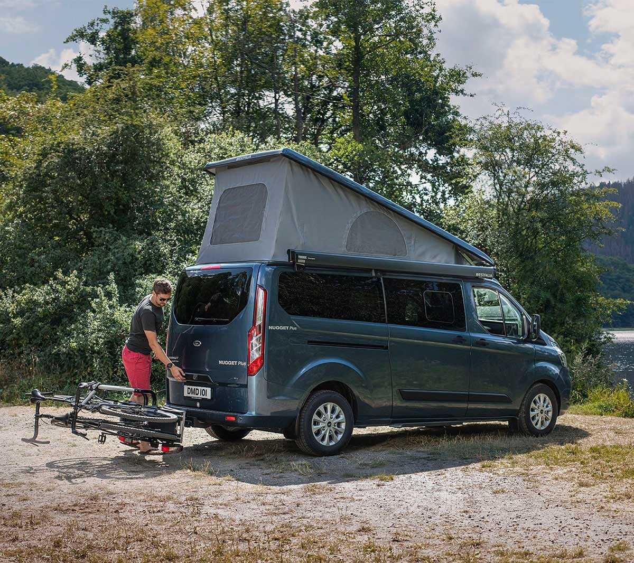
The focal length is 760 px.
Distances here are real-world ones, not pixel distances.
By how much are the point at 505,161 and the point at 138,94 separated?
38.7 ft

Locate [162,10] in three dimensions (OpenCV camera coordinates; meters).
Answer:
(-6.57, -11.52, 32.41)

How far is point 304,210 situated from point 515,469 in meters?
3.53

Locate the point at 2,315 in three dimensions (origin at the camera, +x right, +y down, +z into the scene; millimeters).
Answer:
(-6156, 668, 14930)

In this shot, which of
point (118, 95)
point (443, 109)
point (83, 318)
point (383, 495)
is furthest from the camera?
point (443, 109)

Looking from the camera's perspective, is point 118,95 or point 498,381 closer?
point 498,381

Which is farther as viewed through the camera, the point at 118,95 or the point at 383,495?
the point at 118,95

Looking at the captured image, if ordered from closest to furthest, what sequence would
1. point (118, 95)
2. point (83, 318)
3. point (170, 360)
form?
point (170, 360), point (83, 318), point (118, 95)

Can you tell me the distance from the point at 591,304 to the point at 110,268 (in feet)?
53.5

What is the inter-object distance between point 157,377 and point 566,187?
15801mm

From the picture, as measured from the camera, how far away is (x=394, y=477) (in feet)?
23.5

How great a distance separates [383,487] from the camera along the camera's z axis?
6.72 m

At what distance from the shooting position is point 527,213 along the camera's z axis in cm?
2434

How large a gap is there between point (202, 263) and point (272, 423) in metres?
2.31

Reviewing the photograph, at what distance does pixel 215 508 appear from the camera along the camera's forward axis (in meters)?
5.84

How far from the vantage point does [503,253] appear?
2431 centimetres

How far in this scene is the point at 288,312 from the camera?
7.84m

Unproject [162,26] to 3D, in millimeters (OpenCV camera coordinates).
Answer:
(-6546, -10835, 32375)

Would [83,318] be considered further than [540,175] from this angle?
No

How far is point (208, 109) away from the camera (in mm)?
32594

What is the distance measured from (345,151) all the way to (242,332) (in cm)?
2259

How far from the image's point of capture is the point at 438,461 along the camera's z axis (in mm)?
8039

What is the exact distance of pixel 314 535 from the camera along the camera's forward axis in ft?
16.7
